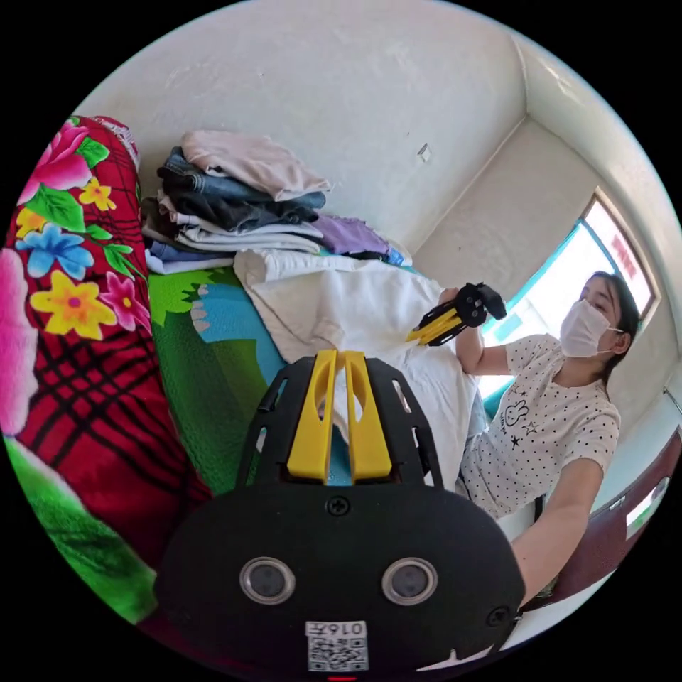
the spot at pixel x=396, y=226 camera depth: 163.4 centimeters.
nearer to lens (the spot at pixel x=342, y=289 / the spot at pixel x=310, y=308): The spot at pixel x=310, y=308.
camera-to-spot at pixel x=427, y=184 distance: 128.3 centimeters.
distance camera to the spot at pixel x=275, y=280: 43.8 centimeters.
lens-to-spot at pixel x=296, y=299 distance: 44.0 centimeters.
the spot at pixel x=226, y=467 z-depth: 17.7 centimeters.
